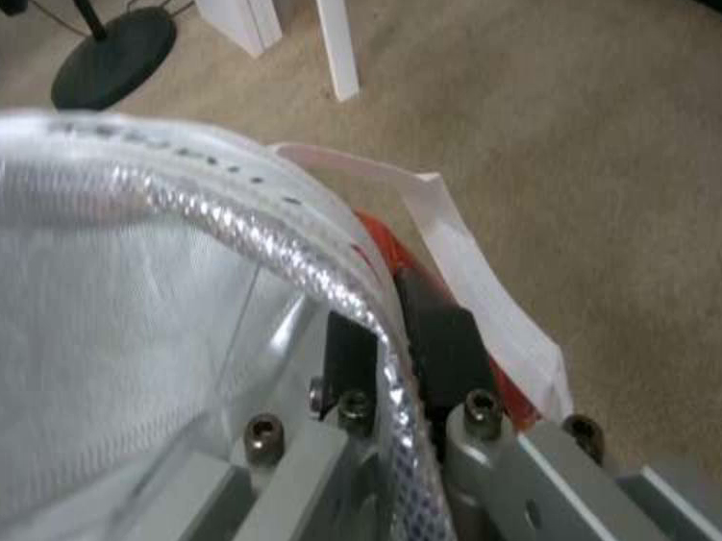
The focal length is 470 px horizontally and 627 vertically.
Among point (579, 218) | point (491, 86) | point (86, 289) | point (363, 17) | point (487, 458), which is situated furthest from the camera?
point (363, 17)

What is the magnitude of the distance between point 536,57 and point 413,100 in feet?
0.77

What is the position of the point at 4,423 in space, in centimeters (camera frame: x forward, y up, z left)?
(16.1, -4.1, 12.7)

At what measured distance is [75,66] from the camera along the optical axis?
137.3cm

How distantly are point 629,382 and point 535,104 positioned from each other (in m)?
0.42

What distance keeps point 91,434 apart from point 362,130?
0.78 m

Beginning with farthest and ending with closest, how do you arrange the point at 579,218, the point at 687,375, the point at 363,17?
1. the point at 363,17
2. the point at 579,218
3. the point at 687,375

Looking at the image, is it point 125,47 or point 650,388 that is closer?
point 650,388

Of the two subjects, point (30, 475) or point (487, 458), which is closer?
point (487, 458)

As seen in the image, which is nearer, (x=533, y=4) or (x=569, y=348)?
(x=569, y=348)

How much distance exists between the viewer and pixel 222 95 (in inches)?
44.36

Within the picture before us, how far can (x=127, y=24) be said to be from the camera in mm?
1430

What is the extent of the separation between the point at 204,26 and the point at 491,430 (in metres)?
1.48

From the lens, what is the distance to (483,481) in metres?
0.09

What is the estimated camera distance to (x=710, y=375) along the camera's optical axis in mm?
513

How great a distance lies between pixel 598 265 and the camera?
61.8cm

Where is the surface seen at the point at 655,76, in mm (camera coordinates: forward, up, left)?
(767, 237, -479)

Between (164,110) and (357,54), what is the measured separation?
0.50m

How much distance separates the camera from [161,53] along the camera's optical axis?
1304 mm

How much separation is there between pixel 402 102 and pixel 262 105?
0.34 meters

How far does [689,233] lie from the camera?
608mm

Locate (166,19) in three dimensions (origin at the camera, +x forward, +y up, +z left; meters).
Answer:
(1.393, 0.567, 0.587)

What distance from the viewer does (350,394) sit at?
0.334 ft
